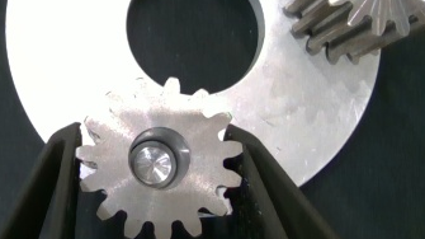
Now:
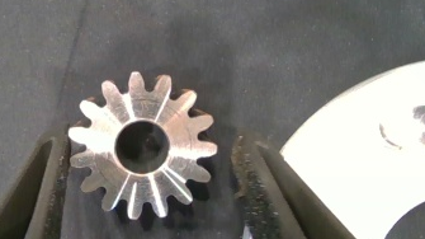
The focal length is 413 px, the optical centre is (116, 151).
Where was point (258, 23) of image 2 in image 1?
out of view
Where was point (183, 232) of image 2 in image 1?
out of view
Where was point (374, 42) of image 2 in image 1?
out of view
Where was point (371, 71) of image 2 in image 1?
out of view
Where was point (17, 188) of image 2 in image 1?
on the gripper
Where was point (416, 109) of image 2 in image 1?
out of view
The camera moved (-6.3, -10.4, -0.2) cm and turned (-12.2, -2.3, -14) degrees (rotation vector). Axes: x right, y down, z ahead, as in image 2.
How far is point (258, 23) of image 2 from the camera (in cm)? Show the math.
Match in image 1: out of view, so can't triangulate
Depth ~ 13.3 cm
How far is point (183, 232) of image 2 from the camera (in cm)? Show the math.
Match in image 1: out of view, so can't triangulate
Depth ~ 14.5 cm
